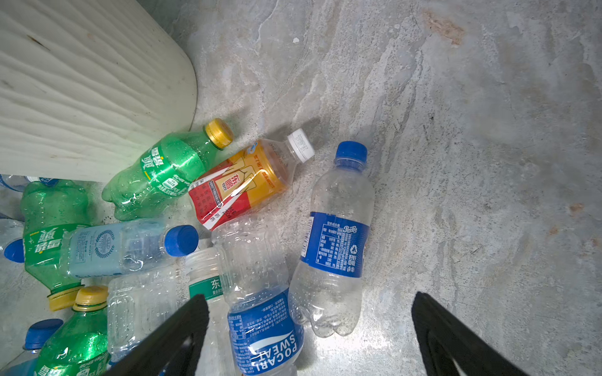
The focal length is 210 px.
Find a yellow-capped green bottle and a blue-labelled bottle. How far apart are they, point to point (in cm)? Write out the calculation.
Yellow-capped green bottle: at (141, 191), depth ≈ 23.4 cm
Blue-labelled bottle: at (324, 295), depth ≈ 16.4 cm
Gap across the image ≈ 21.1 cm
Depth gap = 23.4 - 16.4 = 7.0 cm
Straight-line distance = √(gap across the image² + depth gap²) = √(21.1² + 7.0²) = 22.2 cm
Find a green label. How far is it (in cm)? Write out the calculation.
Position in the image: (160, 171)
Opposite edges: (150, 183), (173, 166)
Apparent span = √((173 - 150)² + (183 - 166)²) = 29 px
Actual span ≈ 3.2 cm
Depth = focal length · actual span / apparent span = 210 · 3.2 / 29 = 23.2 cm
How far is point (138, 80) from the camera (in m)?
0.219
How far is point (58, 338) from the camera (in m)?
0.242
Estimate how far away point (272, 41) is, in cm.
28.3
